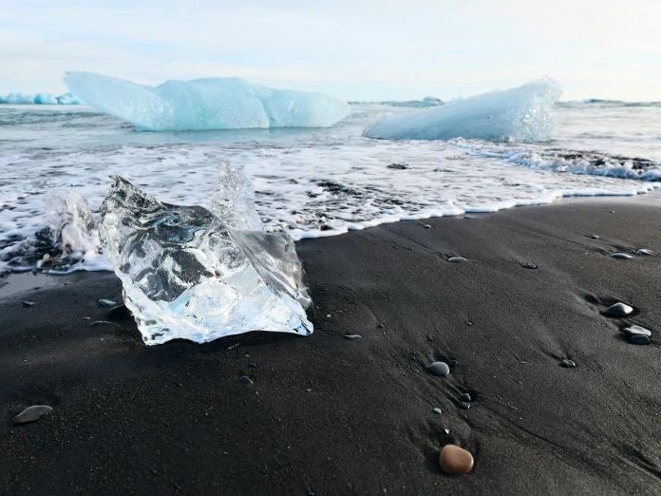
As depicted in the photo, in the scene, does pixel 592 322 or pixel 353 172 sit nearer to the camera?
pixel 592 322

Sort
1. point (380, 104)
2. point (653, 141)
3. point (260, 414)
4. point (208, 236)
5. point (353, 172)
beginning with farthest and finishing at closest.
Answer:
point (380, 104), point (653, 141), point (353, 172), point (208, 236), point (260, 414)

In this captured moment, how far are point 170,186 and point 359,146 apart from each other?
209 inches

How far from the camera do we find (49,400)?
1414 mm

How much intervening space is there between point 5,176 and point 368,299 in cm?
516

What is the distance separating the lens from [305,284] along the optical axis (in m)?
2.28

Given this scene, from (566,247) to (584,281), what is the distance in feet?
2.03

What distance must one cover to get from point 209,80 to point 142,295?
1492 cm

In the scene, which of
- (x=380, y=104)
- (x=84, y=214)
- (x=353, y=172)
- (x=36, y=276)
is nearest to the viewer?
(x=36, y=276)

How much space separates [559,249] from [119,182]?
2.56 m

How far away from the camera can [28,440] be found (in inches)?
49.2

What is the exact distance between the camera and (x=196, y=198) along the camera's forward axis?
168 inches

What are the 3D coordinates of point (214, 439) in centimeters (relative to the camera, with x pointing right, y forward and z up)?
(-33, 127, -54)

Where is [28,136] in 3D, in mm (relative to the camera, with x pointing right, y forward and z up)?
(-6926, 10250, 2564)

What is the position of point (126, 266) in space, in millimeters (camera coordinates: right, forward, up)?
(-768, 1689, -70)

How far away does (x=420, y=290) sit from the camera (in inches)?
89.7

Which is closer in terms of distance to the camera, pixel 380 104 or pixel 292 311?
pixel 292 311

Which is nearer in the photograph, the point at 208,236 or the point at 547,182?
the point at 208,236

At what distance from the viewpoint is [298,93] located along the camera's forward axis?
1558 centimetres

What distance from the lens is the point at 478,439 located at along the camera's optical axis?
4.25 feet

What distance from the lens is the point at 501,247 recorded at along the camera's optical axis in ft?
9.59

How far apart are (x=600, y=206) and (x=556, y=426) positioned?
11.0ft

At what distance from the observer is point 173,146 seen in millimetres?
9030
